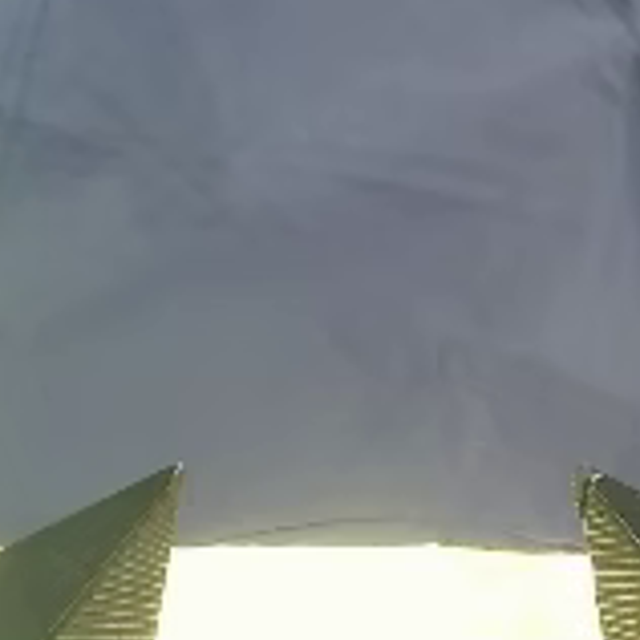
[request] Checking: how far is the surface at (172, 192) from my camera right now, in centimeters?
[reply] 32.2 cm.
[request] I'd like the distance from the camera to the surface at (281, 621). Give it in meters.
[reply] 0.323 m.
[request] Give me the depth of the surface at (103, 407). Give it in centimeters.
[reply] 30.2 cm.
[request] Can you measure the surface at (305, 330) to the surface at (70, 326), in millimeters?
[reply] 78 mm.
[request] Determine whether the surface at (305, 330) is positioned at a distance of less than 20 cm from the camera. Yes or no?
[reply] No.
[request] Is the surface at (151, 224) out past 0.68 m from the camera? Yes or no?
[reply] No.
